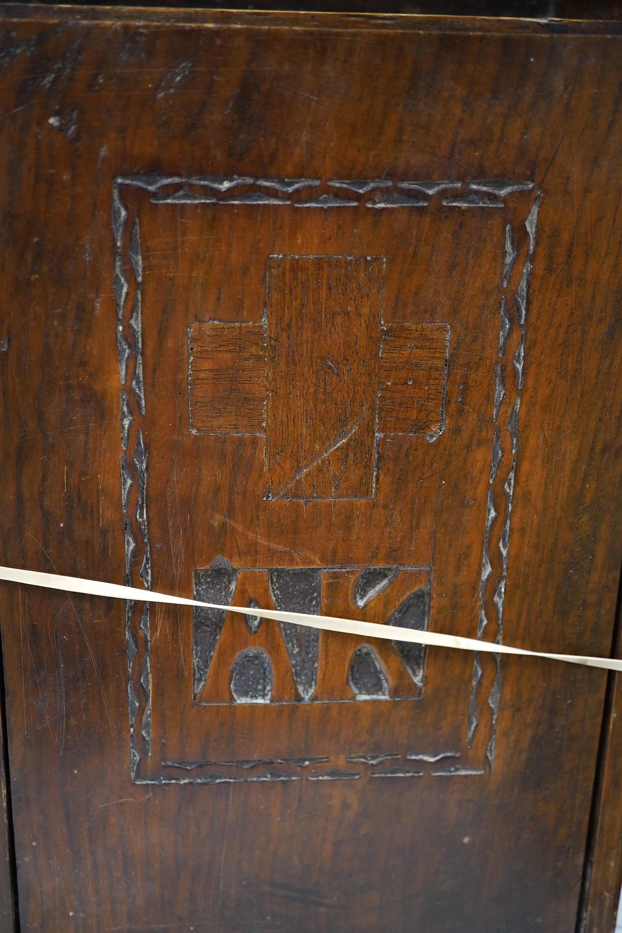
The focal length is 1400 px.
Comparing pixel 463,156 and pixel 565,794, the smaller distance from the camera belongs to pixel 463,156.
Between the carved rectangular border at 140,454 and pixel 14,478, the distance is 54 millimetres.
A string stretched from pixel 254,105 to pixel 463,156 would measure 84 millimetres.
From the lens, the carved rectangular border at 140,454 is about 580 millimetres away.
Relative to the camera, pixel 14,478 sits at a depth of 581 millimetres.
